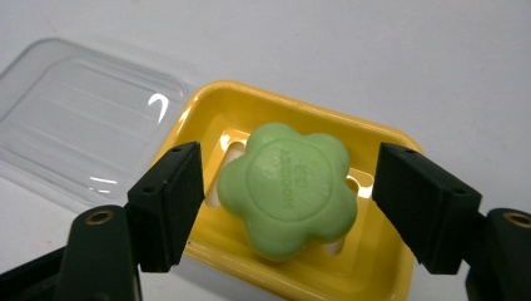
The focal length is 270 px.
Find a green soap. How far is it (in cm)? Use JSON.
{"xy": [284, 191], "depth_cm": 11.8}
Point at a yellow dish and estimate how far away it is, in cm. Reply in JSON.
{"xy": [366, 272], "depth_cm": 13.1}
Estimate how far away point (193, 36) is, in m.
0.220
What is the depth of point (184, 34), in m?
0.221
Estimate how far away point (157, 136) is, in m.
0.185
